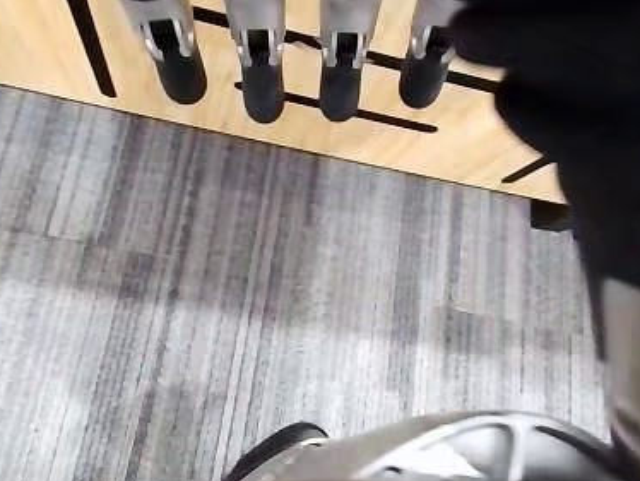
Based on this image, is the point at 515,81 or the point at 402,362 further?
the point at 402,362

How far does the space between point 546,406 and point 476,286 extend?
182 millimetres

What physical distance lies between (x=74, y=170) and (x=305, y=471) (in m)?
0.573

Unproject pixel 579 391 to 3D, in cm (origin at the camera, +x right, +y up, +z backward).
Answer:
(35.4, -20.6, -71.4)

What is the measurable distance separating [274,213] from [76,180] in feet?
0.791

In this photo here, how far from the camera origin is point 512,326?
28.04 inches

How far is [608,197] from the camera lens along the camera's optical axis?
0.234ft

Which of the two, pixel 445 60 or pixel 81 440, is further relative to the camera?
pixel 81 440

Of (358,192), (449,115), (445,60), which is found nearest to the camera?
(445,60)

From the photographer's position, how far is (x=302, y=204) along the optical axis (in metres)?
0.679

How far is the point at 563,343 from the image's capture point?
0.724 m

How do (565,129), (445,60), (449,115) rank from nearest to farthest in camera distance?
(565,129)
(445,60)
(449,115)

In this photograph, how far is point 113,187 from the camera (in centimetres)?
62.5

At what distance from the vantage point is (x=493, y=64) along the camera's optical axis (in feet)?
0.240

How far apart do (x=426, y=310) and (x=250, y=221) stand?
10.25 inches

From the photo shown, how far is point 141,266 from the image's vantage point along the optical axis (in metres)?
0.615

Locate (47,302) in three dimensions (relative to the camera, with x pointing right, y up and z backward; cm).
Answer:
(-30.8, -6.9, -58.4)

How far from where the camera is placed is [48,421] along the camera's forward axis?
56.1 centimetres

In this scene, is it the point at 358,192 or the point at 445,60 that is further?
the point at 358,192

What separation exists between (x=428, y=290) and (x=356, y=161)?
198 mm

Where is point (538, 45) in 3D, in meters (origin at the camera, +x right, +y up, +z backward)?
(0.028, 0.025, -0.066)

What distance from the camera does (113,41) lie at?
1.445ft

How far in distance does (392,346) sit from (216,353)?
0.223 m
